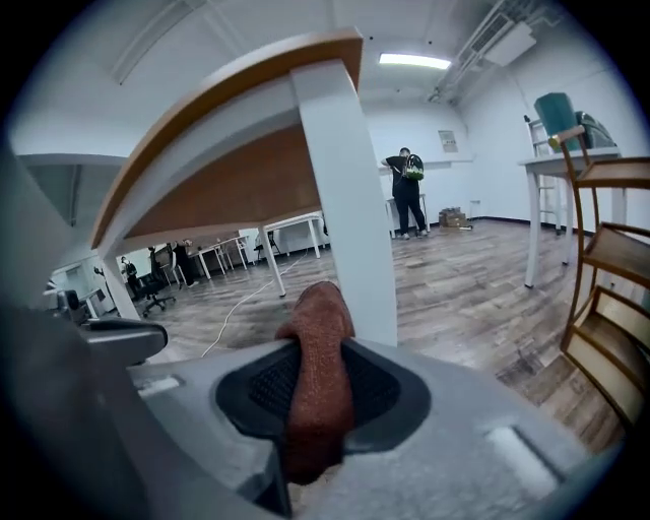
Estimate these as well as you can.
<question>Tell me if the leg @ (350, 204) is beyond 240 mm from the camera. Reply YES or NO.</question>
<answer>NO</answer>
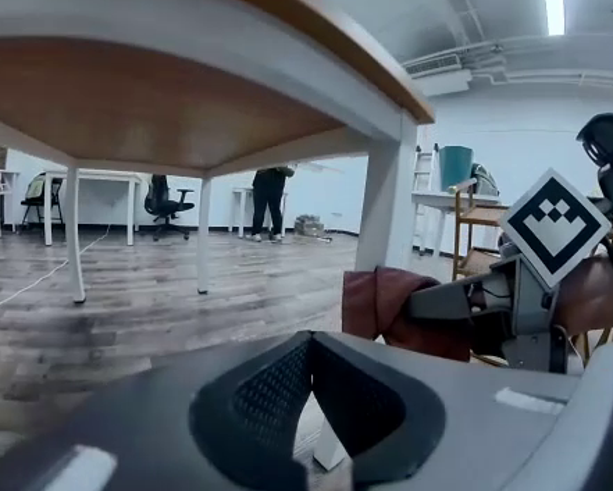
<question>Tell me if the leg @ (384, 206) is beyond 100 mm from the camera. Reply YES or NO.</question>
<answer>YES</answer>
